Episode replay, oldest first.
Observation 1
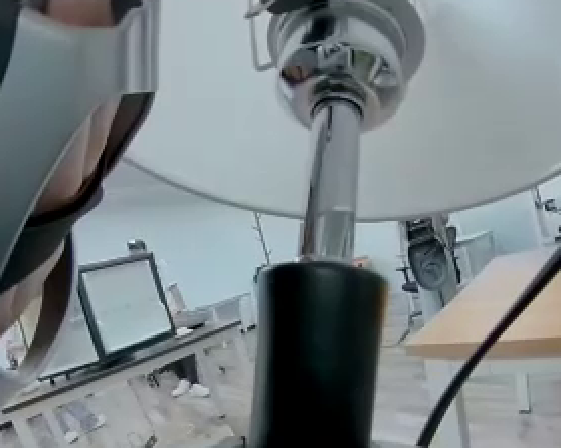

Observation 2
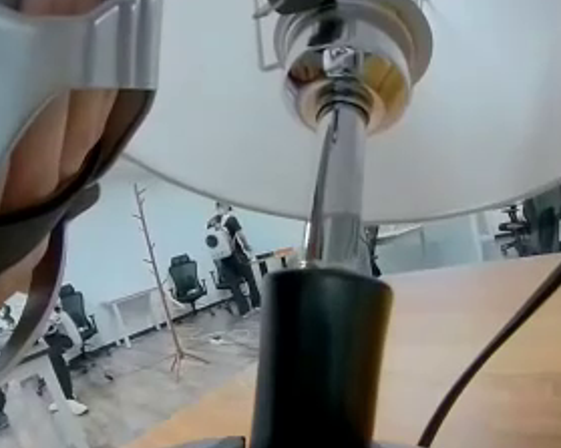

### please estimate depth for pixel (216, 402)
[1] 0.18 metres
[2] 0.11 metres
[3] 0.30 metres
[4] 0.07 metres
3

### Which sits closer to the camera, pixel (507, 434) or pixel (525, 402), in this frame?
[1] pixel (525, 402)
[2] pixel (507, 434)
2

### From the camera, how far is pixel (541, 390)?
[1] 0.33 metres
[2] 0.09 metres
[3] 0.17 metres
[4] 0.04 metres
3

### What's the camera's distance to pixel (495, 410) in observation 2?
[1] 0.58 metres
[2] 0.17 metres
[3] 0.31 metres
2

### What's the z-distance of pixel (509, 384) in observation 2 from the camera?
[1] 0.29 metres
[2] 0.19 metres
2

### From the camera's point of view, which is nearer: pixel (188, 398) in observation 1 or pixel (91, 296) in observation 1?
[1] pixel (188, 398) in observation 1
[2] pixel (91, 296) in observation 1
2

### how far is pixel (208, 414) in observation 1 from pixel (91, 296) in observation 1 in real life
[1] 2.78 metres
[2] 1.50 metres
2

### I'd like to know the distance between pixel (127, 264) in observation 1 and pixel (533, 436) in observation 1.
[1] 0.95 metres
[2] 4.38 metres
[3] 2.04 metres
3

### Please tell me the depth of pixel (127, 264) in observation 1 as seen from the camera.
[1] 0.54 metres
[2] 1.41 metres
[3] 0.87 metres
2

